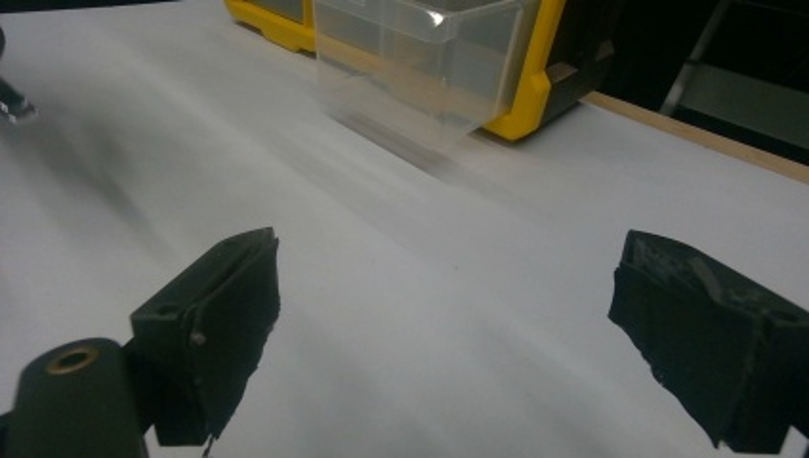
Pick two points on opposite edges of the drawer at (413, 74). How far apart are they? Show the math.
True size ≈ 12.9 cm
Opposite edges: (319, 74), (508, 74)
Size in pixels = 508 − 319 = 189 px
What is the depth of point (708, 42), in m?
1.278
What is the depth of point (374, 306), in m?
0.189
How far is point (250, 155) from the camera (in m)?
0.275
